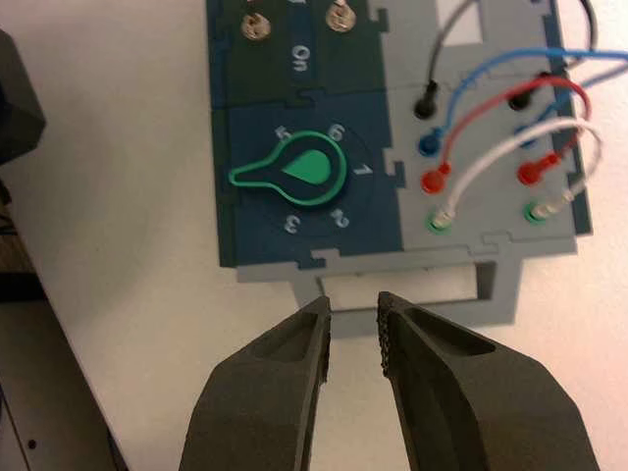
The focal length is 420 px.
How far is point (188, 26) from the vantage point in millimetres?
366

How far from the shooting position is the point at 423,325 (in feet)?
0.35

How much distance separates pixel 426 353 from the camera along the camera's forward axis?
0.09 metres

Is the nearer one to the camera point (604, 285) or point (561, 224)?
point (561, 224)

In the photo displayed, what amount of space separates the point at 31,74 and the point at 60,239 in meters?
0.15

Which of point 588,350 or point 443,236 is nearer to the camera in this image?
point 443,236

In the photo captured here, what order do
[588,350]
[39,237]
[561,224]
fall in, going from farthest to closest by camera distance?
[39,237]
[588,350]
[561,224]

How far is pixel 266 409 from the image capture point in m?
0.07

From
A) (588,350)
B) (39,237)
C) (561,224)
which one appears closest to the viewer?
(561,224)

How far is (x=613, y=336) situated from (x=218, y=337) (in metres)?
0.31

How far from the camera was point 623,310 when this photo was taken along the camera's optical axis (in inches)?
12.19

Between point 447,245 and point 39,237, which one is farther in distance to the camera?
point 39,237

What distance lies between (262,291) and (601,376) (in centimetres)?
26.8

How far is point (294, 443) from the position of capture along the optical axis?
0.07 meters

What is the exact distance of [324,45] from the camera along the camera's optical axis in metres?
0.26

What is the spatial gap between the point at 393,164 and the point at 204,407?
205 millimetres

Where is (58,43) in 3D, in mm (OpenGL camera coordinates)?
(-226, 170, -375)

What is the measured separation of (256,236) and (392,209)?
0.272ft

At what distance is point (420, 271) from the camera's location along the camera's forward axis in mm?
321

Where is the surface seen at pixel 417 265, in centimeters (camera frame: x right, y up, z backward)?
(6.1, -1.8, -24.4)

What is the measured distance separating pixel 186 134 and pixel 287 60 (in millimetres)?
131

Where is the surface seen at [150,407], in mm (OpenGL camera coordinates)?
(-130, -138, -335)

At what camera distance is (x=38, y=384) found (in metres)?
0.46
